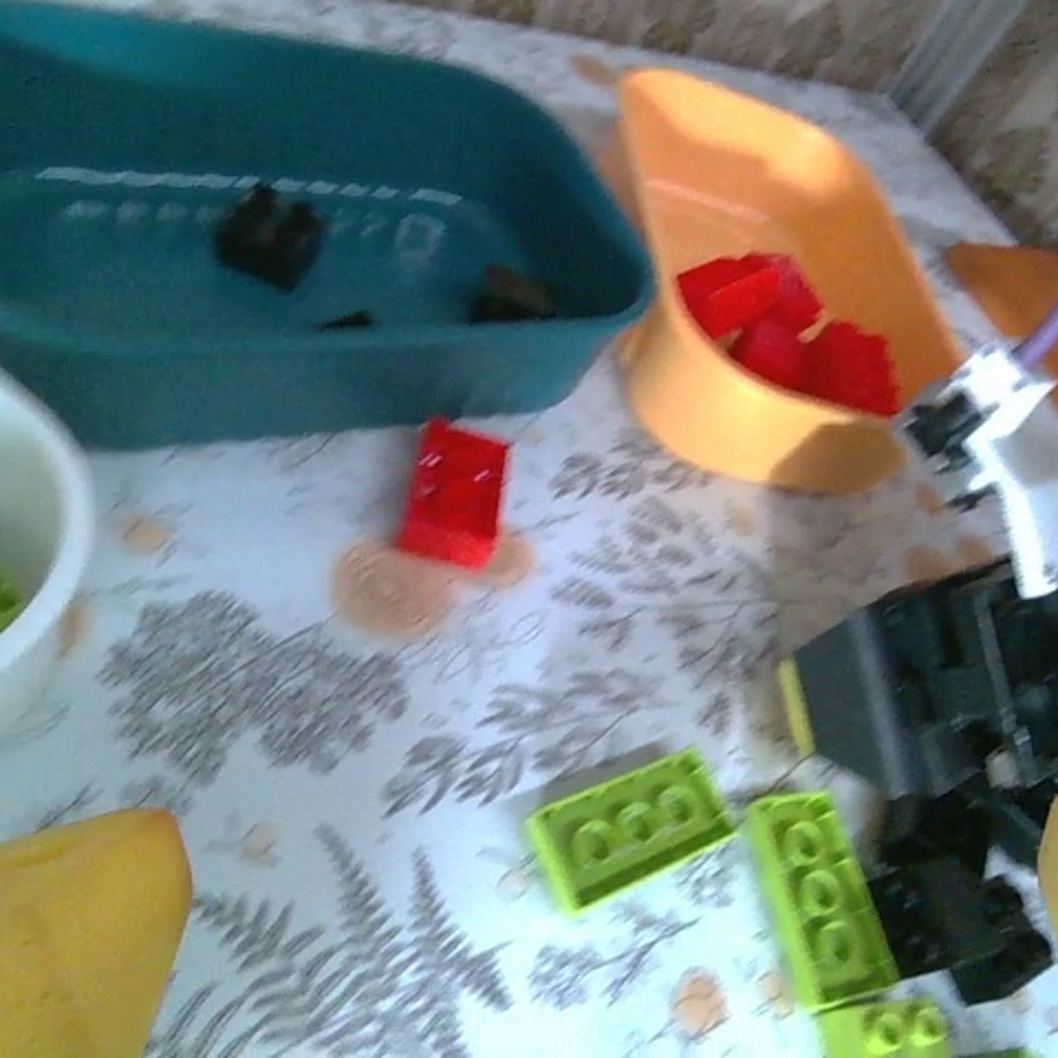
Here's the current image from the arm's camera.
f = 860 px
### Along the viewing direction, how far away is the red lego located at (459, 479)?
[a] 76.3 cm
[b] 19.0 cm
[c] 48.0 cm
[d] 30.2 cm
[d]

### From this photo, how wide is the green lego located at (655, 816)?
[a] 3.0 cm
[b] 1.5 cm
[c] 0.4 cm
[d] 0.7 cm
[a]

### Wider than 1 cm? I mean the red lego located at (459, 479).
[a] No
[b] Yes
[b]

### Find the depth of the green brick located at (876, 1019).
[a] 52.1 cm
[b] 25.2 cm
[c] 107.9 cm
[b]

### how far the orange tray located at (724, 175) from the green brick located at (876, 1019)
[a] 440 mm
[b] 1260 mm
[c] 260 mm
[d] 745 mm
[a]

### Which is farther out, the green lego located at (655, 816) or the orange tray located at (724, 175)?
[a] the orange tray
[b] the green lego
[a]

